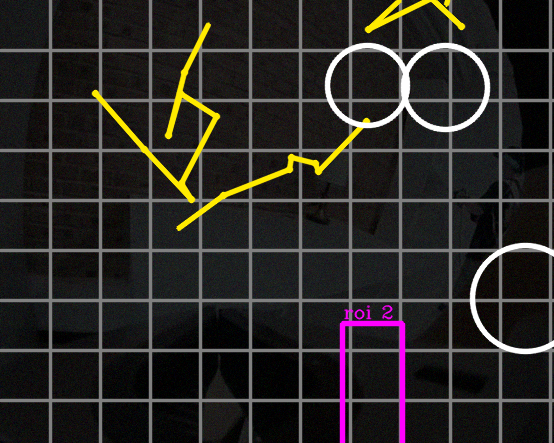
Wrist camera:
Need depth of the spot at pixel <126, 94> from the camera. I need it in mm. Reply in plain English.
Roughly 536mm.

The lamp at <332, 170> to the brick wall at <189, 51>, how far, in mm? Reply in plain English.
Around 825mm, point to point.

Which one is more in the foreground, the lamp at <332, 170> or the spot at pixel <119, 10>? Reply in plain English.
The spot at pixel <119, 10> is closest.

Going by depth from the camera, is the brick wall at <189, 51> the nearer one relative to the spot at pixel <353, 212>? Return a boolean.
true

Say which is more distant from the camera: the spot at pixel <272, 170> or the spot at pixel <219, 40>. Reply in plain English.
The spot at pixel <272, 170> lies farther out.

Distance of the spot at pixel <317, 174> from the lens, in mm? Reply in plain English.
I'd estimate 1124mm.

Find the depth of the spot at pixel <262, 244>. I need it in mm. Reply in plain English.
647mm or so.

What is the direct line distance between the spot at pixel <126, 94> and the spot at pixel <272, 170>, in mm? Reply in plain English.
Somewhere around 701mm.

